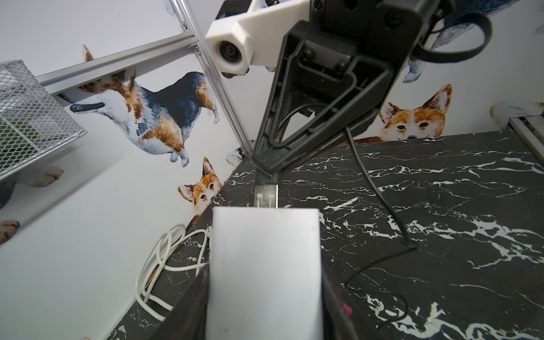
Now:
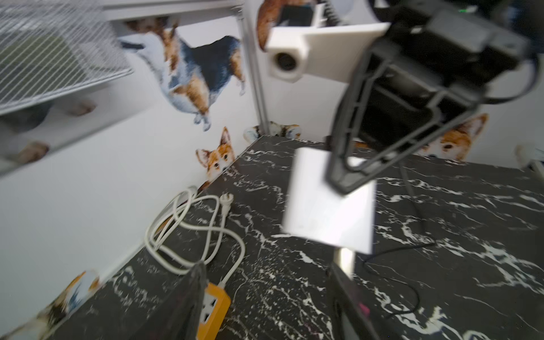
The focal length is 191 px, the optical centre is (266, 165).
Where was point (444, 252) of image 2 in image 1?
[434, 238]
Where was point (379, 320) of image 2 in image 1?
on the gripper
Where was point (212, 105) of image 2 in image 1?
[187, 140]
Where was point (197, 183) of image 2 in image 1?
[184, 220]
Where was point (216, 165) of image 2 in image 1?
[203, 197]
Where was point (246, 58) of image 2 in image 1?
[213, 87]
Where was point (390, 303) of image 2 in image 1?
[384, 310]
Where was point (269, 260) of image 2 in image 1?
hidden
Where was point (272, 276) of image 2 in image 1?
hidden
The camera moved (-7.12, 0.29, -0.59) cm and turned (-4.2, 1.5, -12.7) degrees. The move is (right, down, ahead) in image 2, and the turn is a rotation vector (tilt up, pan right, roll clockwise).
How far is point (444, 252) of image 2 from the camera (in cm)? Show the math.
Same point in image 1: (434, 238)
Lens distortion: small, but non-square pixels can throw off triangulation
Estimated depth ≈ 31.5 cm
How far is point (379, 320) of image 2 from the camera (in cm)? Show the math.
Same point in image 1: it moves with the camera, so can't triangulate
Estimated depth ≈ 6.2 cm
